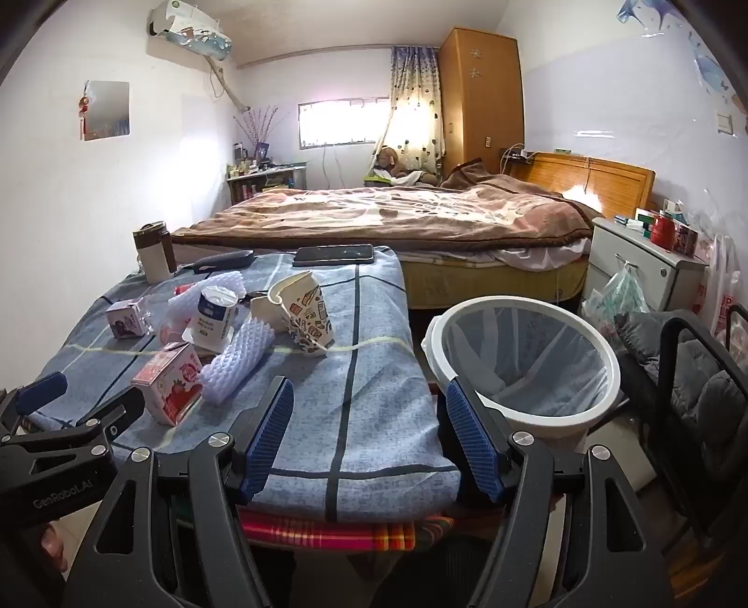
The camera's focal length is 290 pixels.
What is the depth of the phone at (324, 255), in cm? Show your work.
Real size ~ 15.8 cm
Opposite edges: (295, 256), (373, 254)
Size in pixels = sqrt((373 - 295)**2 + (256 - 254)**2) = 78 px
Distance = focal length * real size / size in pixels = 290 * 15.8 / 78 = 58.7 cm
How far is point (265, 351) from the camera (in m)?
0.314
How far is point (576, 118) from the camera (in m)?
1.123
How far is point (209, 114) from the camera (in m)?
1.871
